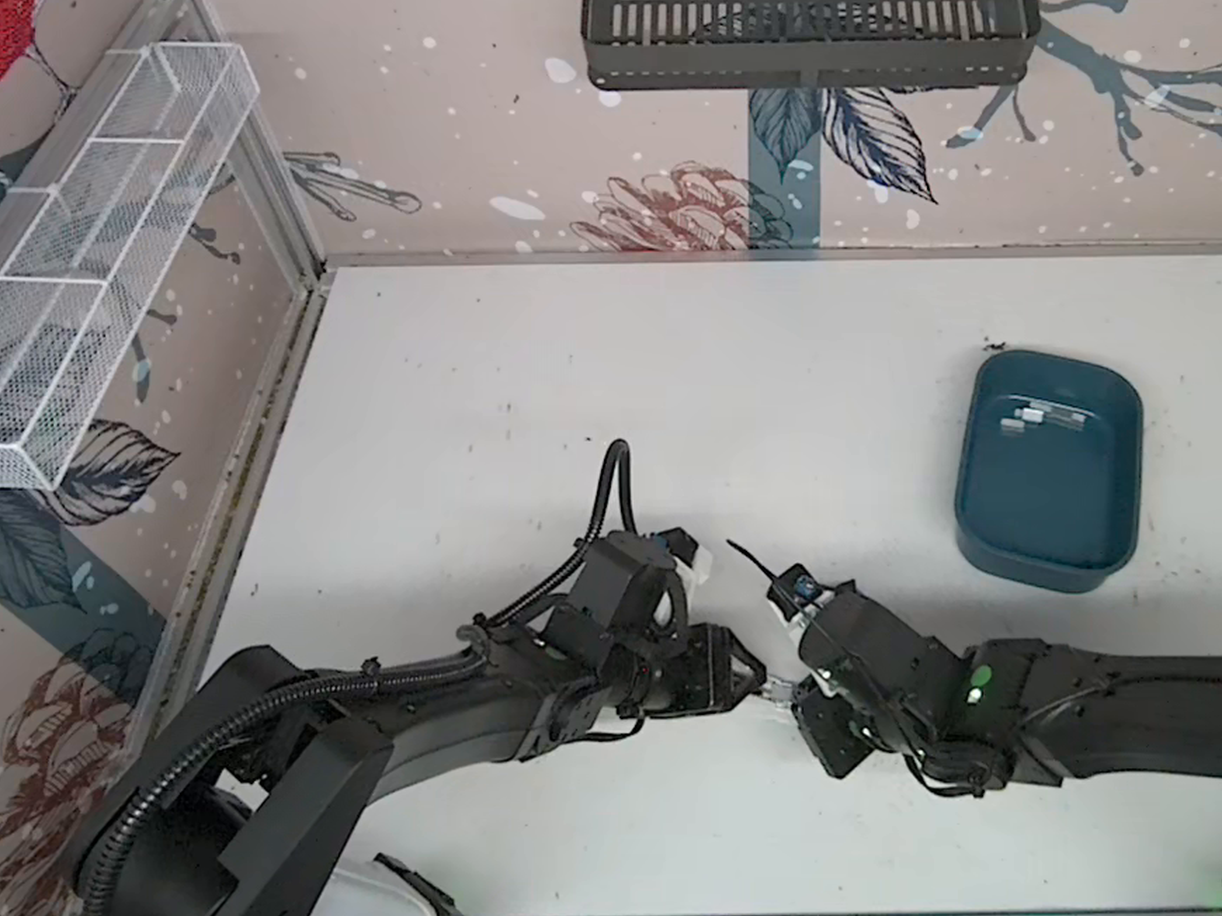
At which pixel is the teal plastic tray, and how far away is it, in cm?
(1049, 454), 104.8 cm
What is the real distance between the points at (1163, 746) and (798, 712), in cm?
29.2
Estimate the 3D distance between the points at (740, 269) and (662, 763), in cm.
60.0
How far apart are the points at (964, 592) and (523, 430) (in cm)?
47.9
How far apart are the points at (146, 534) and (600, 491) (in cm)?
51.4
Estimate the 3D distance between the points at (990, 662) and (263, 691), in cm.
41.9
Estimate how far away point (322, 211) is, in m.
1.23
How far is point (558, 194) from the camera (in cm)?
121.4
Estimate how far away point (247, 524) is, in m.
1.02
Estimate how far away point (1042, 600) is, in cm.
95.0
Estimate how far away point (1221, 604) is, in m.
0.95
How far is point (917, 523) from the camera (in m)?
1.00
